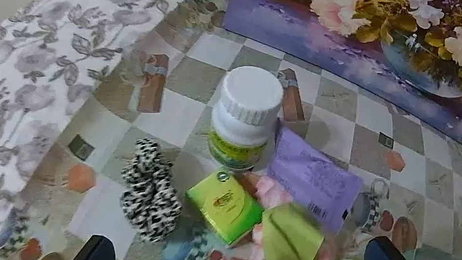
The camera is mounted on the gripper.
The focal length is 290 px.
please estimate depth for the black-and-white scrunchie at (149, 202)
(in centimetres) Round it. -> 25 centimetres
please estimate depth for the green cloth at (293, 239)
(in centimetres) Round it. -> 23 centimetres
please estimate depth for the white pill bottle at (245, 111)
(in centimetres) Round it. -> 23 centimetres
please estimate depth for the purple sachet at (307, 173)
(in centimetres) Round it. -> 25 centimetres
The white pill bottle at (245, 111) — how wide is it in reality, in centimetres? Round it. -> 6 centimetres
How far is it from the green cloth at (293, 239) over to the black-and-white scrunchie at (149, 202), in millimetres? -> 129 millimetres
